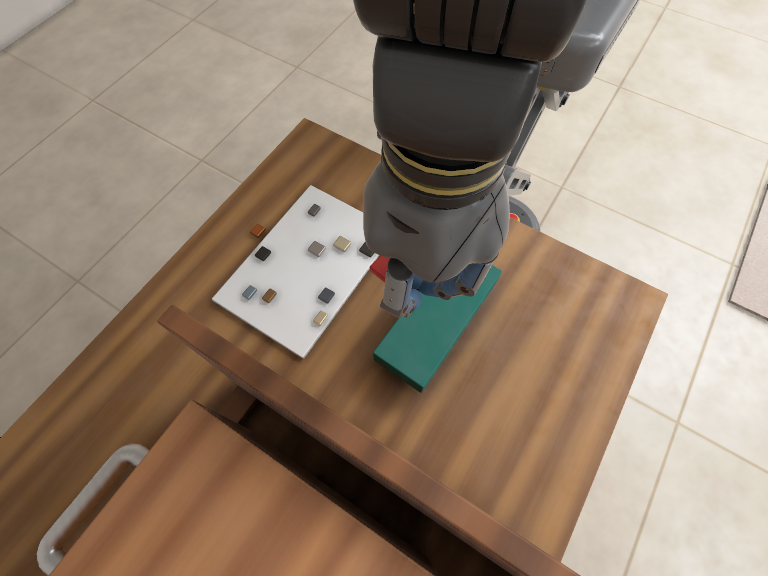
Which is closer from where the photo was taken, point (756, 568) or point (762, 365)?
point (756, 568)

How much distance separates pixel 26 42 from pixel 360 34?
4.888 ft

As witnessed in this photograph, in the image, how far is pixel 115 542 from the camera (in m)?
0.319

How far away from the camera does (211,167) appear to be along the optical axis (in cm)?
169.0

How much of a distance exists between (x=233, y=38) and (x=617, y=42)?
1689 millimetres

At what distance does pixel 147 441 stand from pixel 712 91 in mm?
2292

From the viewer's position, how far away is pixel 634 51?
6.357ft

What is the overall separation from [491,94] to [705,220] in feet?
5.855

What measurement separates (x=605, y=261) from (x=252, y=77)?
61.75 inches

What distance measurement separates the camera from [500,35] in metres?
0.130

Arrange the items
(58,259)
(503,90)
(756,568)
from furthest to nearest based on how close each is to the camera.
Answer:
(58,259)
(756,568)
(503,90)

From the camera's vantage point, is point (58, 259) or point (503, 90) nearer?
point (503, 90)

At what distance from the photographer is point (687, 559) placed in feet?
3.713

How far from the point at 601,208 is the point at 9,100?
93.54 inches

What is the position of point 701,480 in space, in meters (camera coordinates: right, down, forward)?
(0.853, 0.517, 1.209)

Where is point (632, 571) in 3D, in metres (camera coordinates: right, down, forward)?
(0.619, 0.706, 1.122)

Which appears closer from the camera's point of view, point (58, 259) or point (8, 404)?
point (8, 404)

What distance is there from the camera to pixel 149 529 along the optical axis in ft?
1.058

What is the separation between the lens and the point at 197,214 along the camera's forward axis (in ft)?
5.247

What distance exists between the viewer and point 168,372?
0.556 m

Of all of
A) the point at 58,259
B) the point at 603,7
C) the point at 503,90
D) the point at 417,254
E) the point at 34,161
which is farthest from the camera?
the point at 34,161

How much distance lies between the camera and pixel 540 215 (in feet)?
5.186

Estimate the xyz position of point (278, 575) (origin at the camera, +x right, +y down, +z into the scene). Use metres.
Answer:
(-0.073, 0.198, 0.310)
